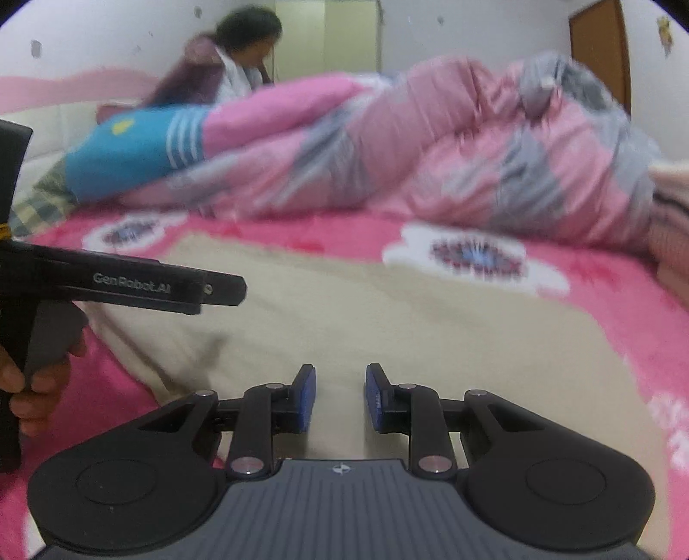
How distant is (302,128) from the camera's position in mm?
570

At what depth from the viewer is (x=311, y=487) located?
0.170ft

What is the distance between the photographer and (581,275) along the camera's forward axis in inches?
13.93

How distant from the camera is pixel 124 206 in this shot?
0.633 m

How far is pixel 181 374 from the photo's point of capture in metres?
0.148

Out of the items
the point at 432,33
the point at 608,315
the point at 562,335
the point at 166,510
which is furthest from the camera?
the point at 432,33

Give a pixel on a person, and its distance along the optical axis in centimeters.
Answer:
[233, 65], 78.4 centimeters

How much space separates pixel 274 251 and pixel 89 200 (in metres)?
0.649

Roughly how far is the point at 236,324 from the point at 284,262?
0.129 meters

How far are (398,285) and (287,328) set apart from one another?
0.355ft

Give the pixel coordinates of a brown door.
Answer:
(599, 48)

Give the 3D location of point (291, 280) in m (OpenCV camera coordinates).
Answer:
(-0.042, -0.014, 0.274)

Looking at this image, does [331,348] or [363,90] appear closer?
[331,348]

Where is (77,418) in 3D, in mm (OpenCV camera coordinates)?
(-167, 77, 142)

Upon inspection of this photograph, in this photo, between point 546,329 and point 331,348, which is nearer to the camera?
point 331,348

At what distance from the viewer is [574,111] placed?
0.433m

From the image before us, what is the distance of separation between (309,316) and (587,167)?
0.526 metres

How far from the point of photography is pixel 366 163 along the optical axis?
491 millimetres

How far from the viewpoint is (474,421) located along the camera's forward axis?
0.077 meters
